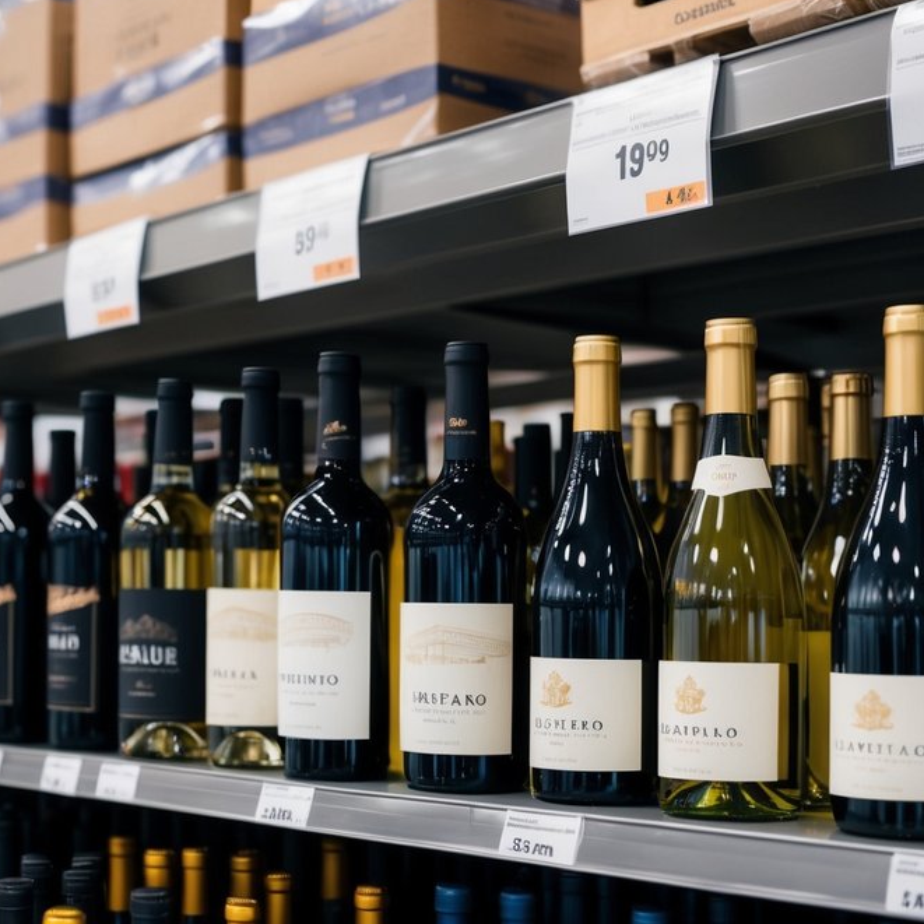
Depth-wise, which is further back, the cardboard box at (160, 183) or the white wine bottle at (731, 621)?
cardboard box

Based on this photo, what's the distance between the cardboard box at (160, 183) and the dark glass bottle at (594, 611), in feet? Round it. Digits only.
2

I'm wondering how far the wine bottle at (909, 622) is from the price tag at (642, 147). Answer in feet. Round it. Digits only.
1

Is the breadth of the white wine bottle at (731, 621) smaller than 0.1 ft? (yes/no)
No.

